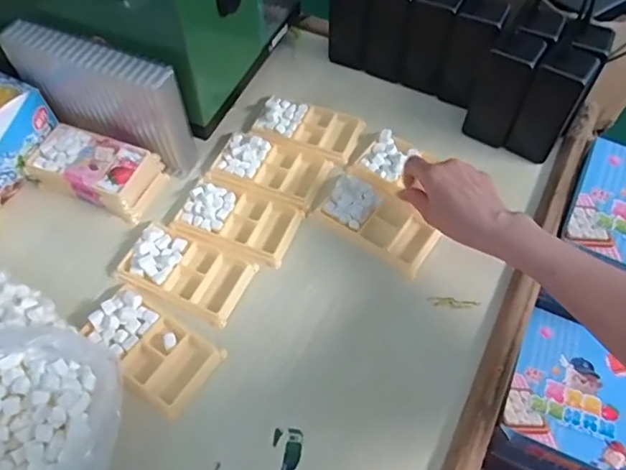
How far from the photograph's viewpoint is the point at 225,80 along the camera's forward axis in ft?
2.18

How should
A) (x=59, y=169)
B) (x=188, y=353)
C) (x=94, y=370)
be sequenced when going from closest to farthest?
1. (x=94, y=370)
2. (x=188, y=353)
3. (x=59, y=169)

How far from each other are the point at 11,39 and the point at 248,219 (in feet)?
1.02

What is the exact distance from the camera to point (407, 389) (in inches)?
19.33

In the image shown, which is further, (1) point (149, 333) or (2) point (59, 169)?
(2) point (59, 169)

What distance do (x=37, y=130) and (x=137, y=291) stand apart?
23.3cm

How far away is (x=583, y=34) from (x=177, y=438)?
0.59 m

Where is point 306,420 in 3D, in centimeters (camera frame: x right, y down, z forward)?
(-0.6, 17.2, 47.8)

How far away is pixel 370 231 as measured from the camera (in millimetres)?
574

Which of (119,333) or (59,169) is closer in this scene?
(119,333)

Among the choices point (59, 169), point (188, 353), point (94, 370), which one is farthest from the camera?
point (59, 169)

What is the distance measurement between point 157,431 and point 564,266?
1.252ft

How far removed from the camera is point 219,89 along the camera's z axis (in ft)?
2.20

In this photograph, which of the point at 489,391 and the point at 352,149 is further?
the point at 352,149

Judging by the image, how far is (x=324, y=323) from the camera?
52.4 centimetres

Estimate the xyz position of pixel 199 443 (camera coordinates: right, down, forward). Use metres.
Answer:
(-0.103, 0.188, 0.463)

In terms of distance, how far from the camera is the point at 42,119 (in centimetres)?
60.0

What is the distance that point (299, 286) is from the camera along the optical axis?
1.785 ft

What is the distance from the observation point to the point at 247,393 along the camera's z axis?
1.609ft

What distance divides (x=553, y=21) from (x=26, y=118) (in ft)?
1.97

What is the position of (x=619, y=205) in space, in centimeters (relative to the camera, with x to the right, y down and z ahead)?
(34.3, -3.3, 57.6)

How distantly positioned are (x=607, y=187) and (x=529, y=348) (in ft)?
0.69

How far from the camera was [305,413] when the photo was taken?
1.579 ft
